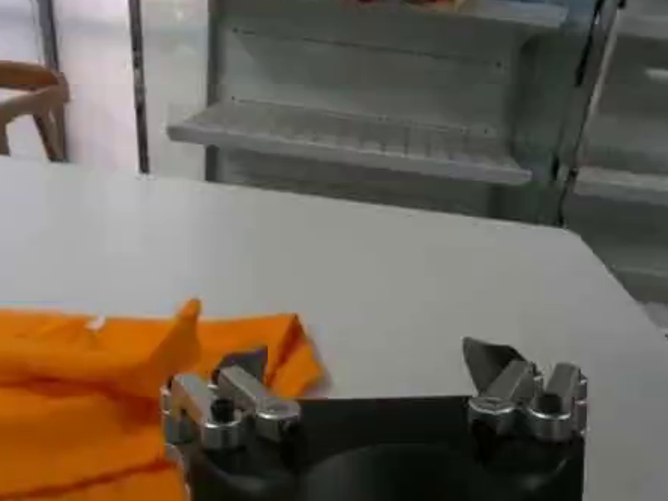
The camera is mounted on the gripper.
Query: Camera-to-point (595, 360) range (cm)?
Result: 39.9 centimetres
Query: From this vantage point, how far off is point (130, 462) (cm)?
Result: 26.8 centimetres
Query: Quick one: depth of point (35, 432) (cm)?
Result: 28.0 centimetres
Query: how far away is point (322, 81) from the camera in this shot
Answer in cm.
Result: 151.0 centimetres
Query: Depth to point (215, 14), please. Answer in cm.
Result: 147.6 centimetres
